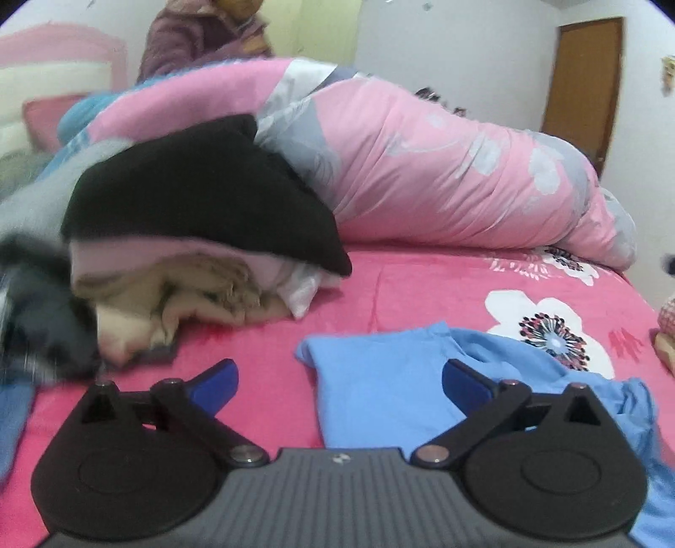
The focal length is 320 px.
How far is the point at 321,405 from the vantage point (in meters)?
0.221

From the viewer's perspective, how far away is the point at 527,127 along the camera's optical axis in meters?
1.969

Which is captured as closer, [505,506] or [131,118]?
[505,506]

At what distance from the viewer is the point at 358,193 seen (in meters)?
0.395

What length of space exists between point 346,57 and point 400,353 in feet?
6.779

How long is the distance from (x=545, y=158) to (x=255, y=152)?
0.552 meters

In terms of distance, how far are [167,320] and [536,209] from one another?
1.912 feet

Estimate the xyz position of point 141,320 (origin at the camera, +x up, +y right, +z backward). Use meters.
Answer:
(-0.026, -0.163, -0.220)

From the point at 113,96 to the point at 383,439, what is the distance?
2.119 ft

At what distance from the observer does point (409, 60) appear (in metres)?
1.792

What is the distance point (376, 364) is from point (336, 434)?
82mm

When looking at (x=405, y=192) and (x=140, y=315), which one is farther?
(x=405, y=192)

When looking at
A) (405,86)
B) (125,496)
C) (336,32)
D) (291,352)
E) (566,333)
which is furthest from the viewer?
(405,86)

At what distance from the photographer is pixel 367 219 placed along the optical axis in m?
0.422

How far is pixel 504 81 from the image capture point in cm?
179.6

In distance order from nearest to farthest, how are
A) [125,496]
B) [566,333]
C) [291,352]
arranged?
[125,496] < [291,352] < [566,333]

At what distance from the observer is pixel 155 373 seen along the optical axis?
8.74 inches

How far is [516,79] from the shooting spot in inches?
69.54

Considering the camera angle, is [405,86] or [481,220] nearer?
[481,220]

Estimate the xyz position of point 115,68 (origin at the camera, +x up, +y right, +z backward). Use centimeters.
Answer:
(91.2, -93.3, -79.6)

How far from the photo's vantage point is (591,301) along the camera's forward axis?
47.1 cm

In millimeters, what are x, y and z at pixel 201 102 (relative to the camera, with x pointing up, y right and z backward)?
(239, -178, -322)

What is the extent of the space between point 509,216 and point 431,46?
6.917 ft
